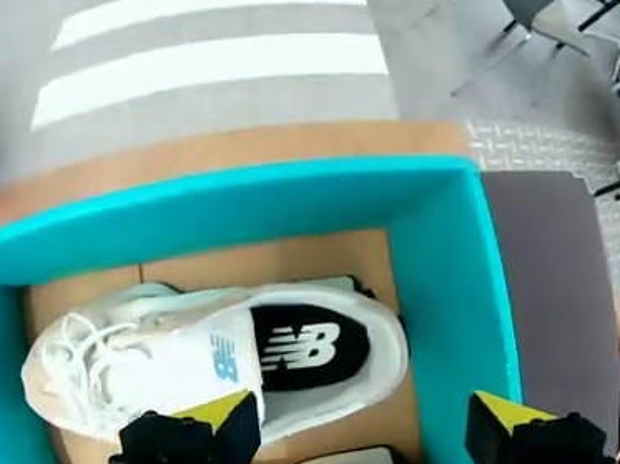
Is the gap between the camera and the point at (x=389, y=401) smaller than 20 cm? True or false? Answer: False
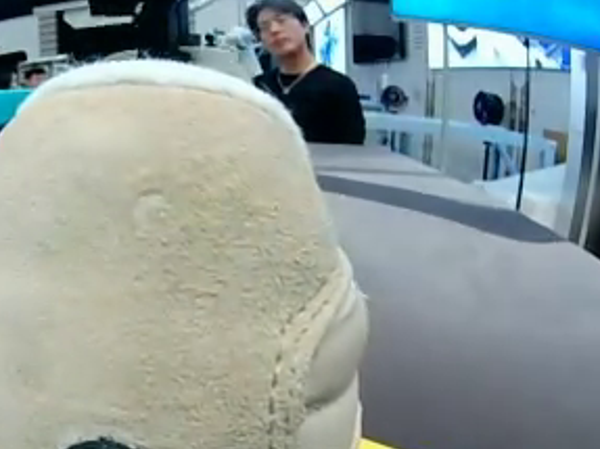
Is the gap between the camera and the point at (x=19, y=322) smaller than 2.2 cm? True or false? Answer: False
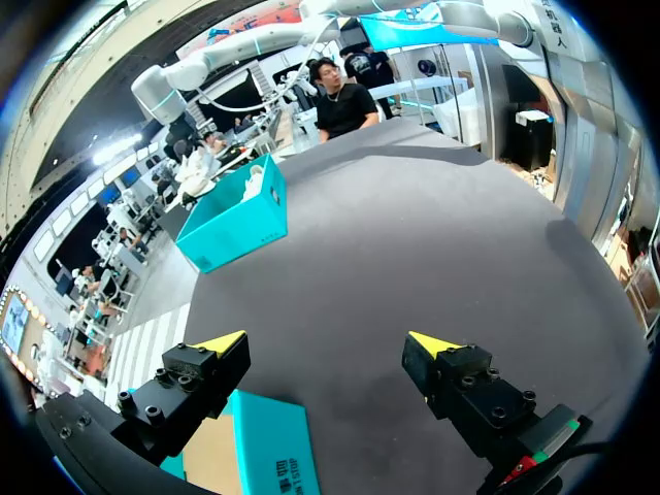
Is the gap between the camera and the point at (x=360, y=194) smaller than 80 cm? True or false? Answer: True
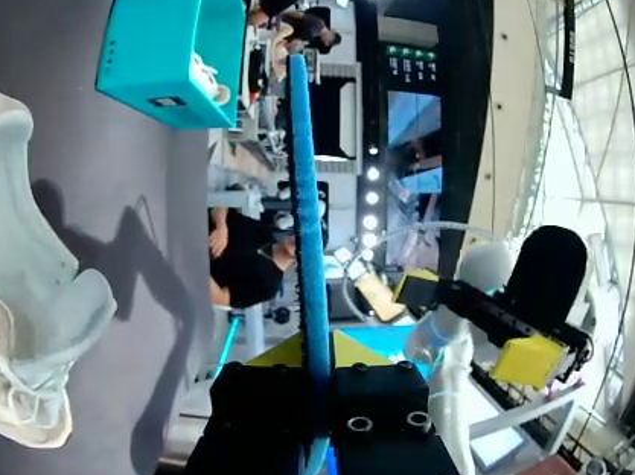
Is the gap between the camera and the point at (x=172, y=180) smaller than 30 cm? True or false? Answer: False
